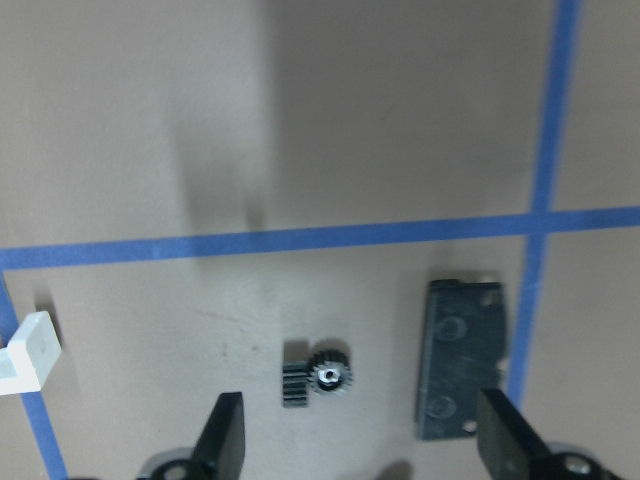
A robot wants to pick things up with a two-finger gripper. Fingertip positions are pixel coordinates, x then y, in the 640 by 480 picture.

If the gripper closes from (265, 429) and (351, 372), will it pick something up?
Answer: No

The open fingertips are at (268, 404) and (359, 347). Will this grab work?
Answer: Yes

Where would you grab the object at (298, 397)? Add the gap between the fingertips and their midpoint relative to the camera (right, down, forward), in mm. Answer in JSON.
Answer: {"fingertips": [[301, 332], [331, 412]], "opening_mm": 51, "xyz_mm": [-3, 65, 229]}

